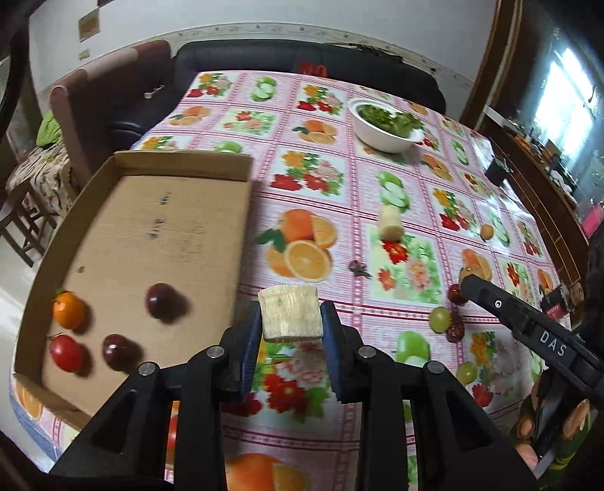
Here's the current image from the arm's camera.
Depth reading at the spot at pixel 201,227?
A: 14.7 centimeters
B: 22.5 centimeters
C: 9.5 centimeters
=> B
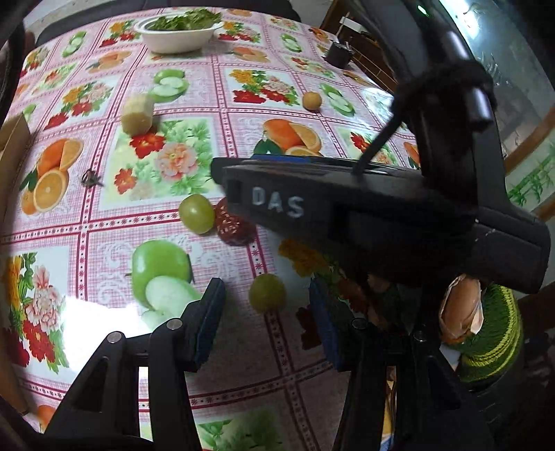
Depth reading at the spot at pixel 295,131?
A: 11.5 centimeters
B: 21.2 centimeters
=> B
